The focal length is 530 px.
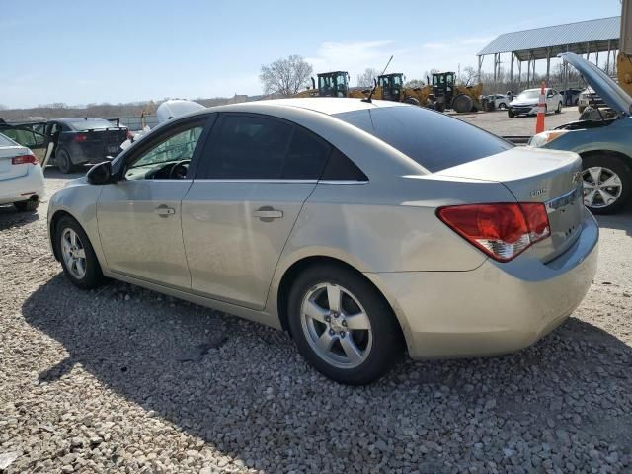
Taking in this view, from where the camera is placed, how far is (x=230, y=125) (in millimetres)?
3424

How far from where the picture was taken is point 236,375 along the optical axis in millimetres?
3174

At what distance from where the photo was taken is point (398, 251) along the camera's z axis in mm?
2549

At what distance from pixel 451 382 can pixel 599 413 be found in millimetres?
723

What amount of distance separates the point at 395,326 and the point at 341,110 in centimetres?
134

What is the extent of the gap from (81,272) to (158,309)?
2.96 ft

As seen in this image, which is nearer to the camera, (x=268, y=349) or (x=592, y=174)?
(x=268, y=349)

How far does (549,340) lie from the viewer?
325cm

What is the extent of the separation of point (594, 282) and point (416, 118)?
2.05 metres

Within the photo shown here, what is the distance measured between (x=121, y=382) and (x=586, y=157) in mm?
5582

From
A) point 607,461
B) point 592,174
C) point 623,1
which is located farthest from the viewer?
point 623,1

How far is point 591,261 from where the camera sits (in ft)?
9.44

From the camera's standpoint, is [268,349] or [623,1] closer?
[268,349]

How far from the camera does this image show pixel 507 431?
2.50m

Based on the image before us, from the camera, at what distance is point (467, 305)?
246cm

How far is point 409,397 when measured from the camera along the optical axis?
2.82m

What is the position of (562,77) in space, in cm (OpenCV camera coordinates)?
(2700, -1748, 5816)

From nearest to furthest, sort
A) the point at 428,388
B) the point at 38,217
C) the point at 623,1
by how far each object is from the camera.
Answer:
the point at 428,388 < the point at 38,217 < the point at 623,1

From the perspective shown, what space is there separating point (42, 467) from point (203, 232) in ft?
4.98

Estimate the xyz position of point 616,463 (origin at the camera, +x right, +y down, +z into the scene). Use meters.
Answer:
(1.27, 0.96, 2.24)

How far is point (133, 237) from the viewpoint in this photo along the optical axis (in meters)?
3.90

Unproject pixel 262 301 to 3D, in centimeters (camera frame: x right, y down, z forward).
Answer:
(-32, 39, 319)

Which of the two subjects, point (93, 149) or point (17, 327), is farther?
point (93, 149)
